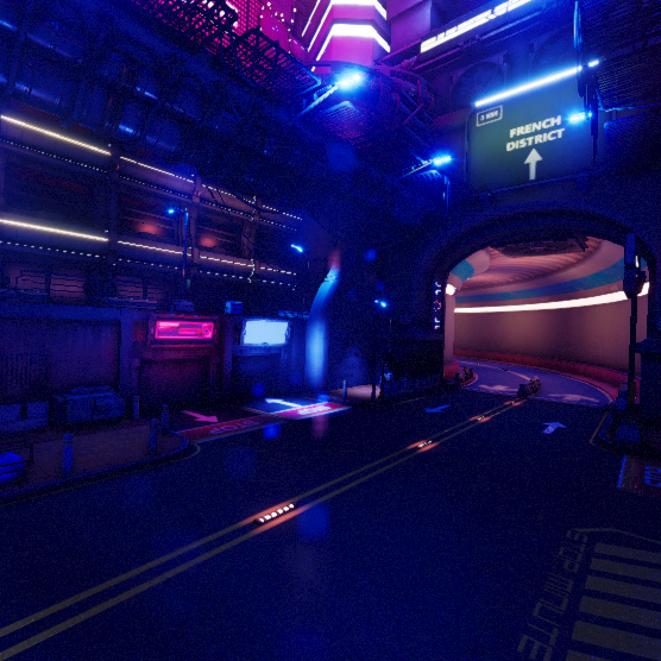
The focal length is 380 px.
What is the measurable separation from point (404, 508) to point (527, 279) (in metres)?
47.0

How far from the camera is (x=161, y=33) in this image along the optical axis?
1083cm

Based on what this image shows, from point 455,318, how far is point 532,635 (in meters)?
65.2

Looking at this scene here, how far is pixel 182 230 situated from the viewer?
24.9m

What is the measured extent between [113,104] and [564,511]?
1729 centimetres

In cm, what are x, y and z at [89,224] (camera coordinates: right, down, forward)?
(-1332, -589, 2096)

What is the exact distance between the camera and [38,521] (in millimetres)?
8102

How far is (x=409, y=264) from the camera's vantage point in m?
27.5

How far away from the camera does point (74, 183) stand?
20.5 metres

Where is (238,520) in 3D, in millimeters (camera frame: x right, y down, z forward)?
(-2057, 4226, 8473)

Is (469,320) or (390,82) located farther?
(469,320)

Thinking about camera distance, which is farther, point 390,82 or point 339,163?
point 390,82

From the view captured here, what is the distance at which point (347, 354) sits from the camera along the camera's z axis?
86.9 ft

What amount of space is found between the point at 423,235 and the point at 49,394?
23.2m

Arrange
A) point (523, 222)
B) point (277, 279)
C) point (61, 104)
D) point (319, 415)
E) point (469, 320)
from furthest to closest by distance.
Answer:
1. point (469, 320)
2. point (277, 279)
3. point (523, 222)
4. point (319, 415)
5. point (61, 104)

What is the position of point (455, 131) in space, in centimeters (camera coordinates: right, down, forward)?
(837, -1331, 2546)

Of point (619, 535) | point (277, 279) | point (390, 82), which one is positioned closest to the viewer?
point (619, 535)

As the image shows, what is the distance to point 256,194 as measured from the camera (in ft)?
96.4

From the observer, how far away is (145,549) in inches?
285

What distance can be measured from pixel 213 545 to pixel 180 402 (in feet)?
44.0

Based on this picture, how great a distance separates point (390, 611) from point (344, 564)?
133 centimetres

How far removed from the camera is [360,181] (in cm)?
1927

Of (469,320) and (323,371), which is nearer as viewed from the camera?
(323,371)
